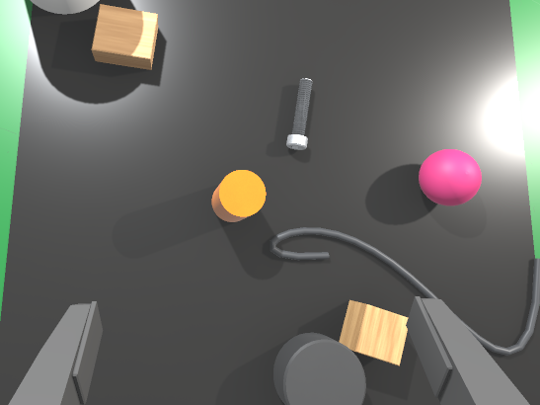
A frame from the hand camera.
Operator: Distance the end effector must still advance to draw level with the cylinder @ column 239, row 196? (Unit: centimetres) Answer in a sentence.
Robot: Projected onto the approach axis, the distance from the fingertips to the cylinder @ column 239, row 196 comes to 16 cm.
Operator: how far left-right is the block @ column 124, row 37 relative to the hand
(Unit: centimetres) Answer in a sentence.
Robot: The side-to-side move that centers the gripper on the block @ column 124, row 37 is 8 cm to the left.
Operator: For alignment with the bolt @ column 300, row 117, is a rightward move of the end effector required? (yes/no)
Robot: yes
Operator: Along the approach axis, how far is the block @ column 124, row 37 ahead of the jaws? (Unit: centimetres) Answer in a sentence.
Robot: In the gripper's forward direction, the gap from the tips to the block @ column 124, row 37 measures 26 cm.
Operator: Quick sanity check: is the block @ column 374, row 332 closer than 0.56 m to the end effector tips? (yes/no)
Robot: yes
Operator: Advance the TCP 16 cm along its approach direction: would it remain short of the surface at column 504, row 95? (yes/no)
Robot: yes
